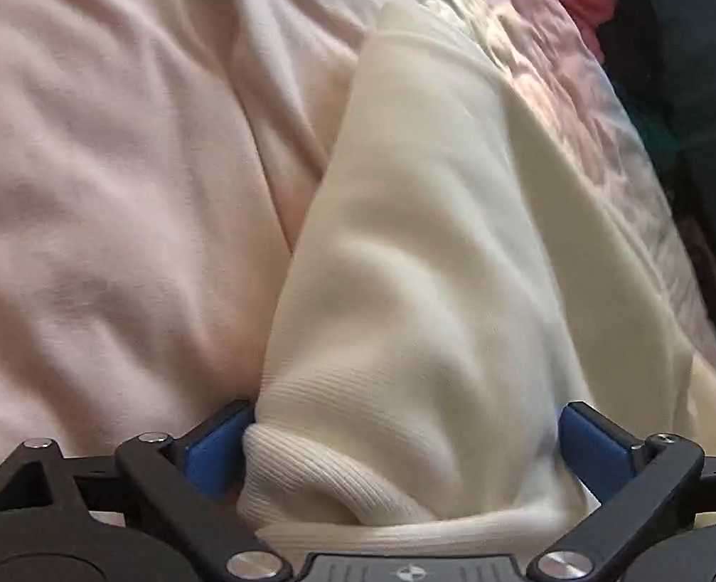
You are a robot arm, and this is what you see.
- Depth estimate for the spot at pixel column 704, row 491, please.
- ~8.0 centimeters
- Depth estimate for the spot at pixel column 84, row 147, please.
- ~12.6 centimeters
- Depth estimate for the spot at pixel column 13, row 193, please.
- ~11.0 centimeters
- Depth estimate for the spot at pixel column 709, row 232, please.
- ~155.4 centimeters
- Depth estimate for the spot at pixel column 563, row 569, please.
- ~5.9 centimeters
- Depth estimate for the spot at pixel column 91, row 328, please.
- ~12.2 centimeters
